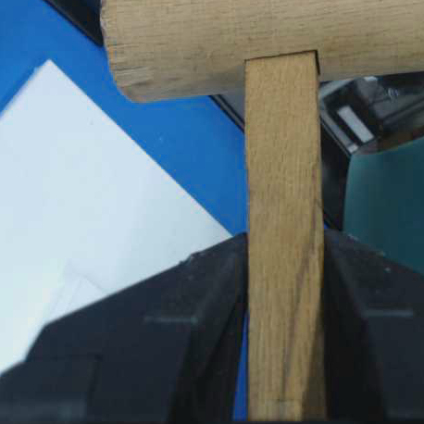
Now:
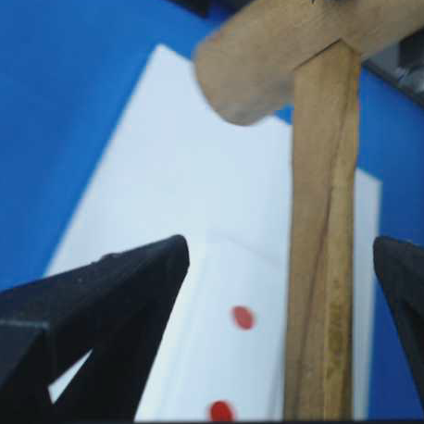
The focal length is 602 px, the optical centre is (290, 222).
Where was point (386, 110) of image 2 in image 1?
hidden
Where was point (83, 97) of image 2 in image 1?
out of view
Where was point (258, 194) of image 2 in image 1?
[127, 234]
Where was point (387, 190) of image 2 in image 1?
hidden
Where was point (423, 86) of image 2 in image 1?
hidden
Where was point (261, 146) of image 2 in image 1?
[136, 186]
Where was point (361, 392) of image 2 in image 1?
out of view
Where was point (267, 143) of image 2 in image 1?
[142, 184]
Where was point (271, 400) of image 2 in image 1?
out of view
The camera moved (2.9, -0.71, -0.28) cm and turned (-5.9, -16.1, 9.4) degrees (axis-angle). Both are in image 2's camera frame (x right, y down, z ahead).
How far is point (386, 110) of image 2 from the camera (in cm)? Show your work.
In image 1: hidden, so can't triangulate
Estimated depth ≈ 59.3 cm
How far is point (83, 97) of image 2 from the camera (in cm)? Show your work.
In image 1: out of view, so can't triangulate
Estimated depth ≈ 39.1 cm
